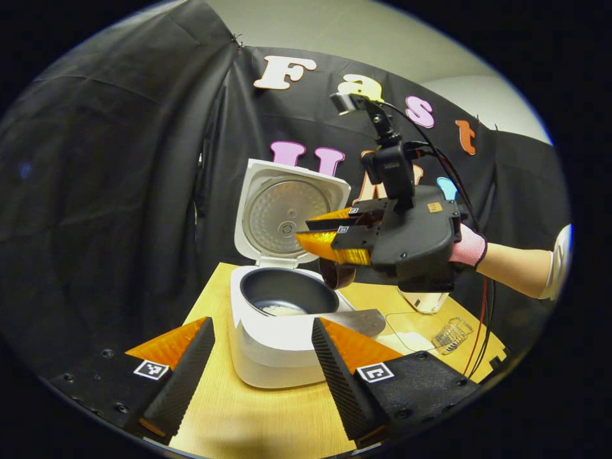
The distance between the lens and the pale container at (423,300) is fifty-nine centimetres.
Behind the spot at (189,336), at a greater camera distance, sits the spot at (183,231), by fifty-nine centimetres.
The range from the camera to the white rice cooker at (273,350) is eighteen centimetres.
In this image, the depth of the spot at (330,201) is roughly forty-three centimetres.
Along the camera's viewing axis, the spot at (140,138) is thirty-seven centimetres out.
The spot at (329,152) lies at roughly seventy-seven centimetres from the camera.
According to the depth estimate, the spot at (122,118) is twenty-seven centimetres from the camera.
